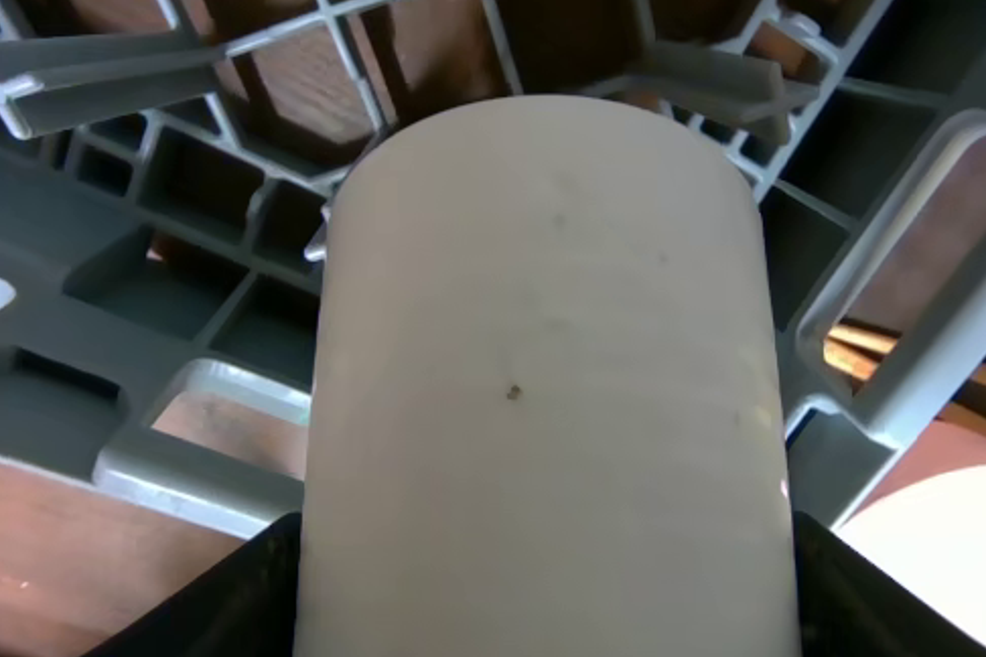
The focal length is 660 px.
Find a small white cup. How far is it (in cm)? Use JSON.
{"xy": [548, 400], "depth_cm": 6.8}
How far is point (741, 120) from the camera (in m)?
0.131
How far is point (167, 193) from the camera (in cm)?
18.7
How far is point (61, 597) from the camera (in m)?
0.251
